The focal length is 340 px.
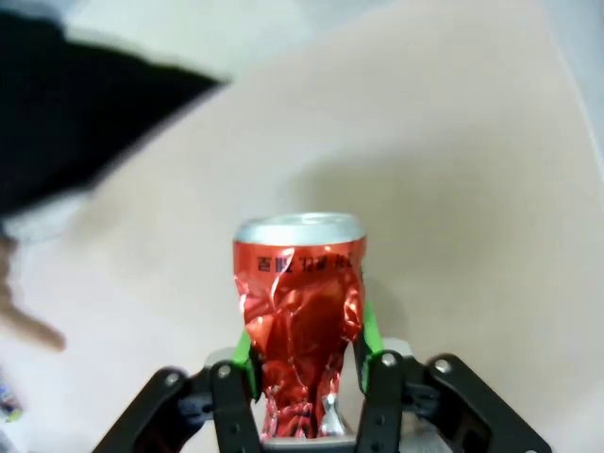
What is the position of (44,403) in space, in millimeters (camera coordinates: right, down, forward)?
(-403, 265, 387)

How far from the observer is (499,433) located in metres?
0.07

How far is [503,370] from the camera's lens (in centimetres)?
20.5

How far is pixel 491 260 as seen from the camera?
190mm

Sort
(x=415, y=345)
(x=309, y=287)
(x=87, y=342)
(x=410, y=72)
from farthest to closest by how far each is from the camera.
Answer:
(x=87, y=342) > (x=415, y=345) > (x=410, y=72) > (x=309, y=287)

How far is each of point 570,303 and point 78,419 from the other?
0.57m

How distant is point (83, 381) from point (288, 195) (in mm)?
341

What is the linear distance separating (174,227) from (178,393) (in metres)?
0.16

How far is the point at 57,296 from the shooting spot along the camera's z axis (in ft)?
0.97

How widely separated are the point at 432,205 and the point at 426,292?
0.06 m

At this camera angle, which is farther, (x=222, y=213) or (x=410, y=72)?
(x=222, y=213)

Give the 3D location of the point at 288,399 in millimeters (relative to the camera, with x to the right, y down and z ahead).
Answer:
(-5, 62, 121)

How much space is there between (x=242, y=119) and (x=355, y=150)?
7.2cm

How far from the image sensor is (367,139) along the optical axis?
0.19 m

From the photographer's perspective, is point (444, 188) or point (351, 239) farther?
point (444, 188)

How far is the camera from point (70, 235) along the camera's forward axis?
26.6cm

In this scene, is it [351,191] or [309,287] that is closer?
[309,287]

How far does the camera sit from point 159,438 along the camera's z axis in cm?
8.5

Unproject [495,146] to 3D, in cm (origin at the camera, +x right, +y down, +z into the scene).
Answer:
(11.3, -5.1, 17.2)

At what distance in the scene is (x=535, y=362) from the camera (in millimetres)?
197

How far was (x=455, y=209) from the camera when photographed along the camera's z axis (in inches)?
7.40

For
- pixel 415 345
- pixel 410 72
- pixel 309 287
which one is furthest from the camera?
pixel 415 345

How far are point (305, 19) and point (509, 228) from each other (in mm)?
177
